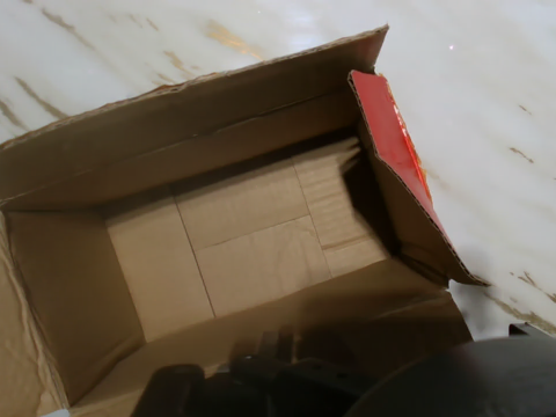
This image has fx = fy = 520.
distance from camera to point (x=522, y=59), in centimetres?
41.3 cm
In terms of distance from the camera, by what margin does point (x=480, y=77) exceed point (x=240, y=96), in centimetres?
16.6 cm
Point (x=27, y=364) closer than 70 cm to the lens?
yes
